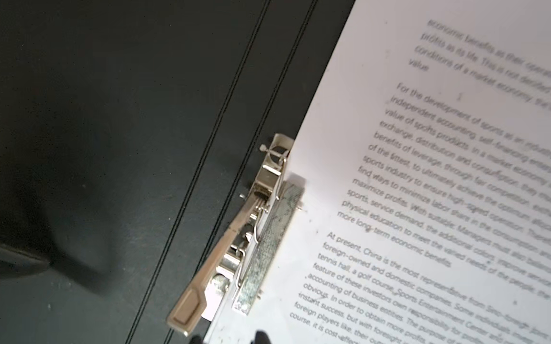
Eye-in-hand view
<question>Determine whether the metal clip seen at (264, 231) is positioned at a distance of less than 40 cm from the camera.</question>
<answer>Yes</answer>
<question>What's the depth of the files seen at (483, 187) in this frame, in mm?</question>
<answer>Approximately 166 mm</answer>
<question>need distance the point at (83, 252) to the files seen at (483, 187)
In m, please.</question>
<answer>Approximately 0.204 m</answer>
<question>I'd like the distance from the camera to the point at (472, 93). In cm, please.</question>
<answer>Approximately 16.0 cm</answer>
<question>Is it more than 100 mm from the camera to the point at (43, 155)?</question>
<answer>Yes</answer>
